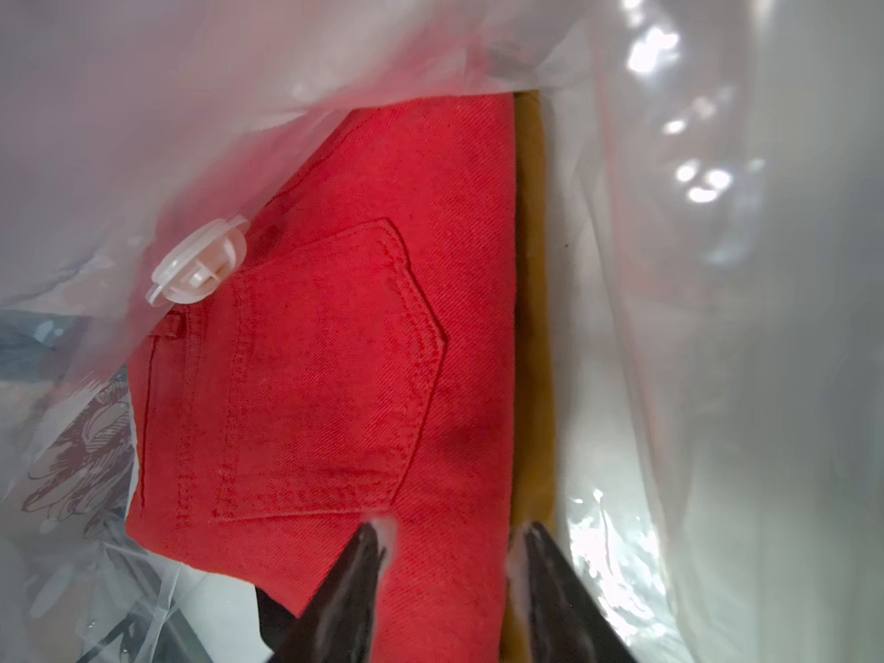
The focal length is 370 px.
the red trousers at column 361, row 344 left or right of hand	left
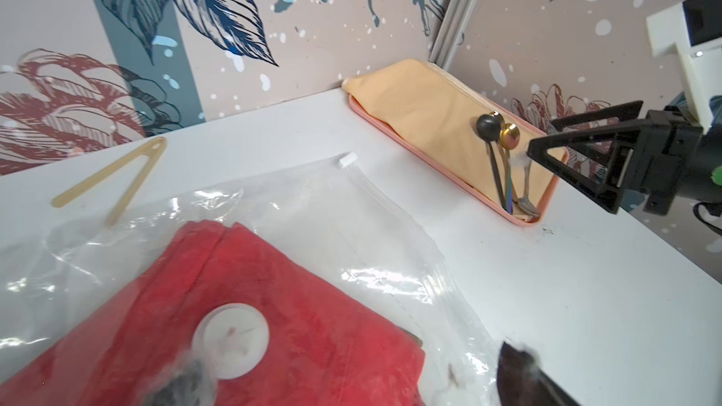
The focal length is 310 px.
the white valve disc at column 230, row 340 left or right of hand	left
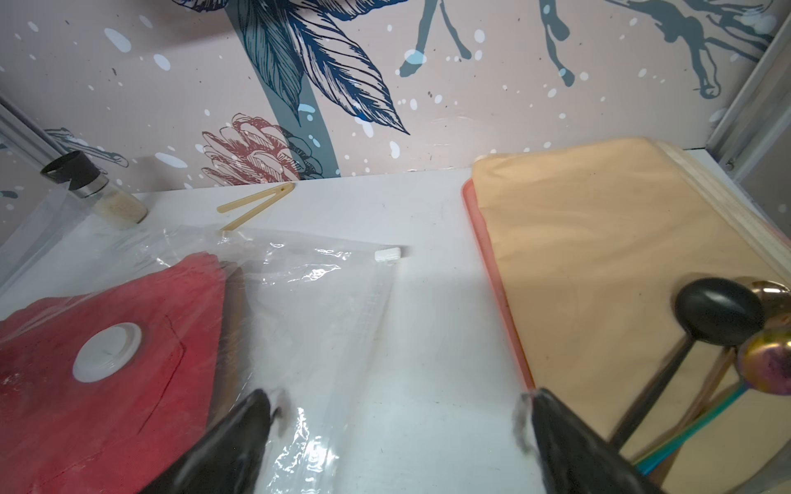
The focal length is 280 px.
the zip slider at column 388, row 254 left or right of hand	left
